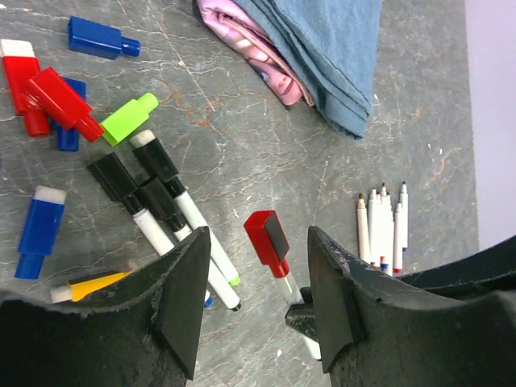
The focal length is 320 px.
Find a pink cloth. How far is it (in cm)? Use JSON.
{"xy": [228, 20], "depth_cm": 20.8}
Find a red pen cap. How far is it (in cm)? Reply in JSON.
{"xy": [262, 226], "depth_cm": 13.7}
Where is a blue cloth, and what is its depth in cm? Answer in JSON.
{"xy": [326, 38], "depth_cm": 23.6}
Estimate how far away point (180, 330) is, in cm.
9.1
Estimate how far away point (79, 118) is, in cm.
13.8
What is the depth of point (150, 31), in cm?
18.7
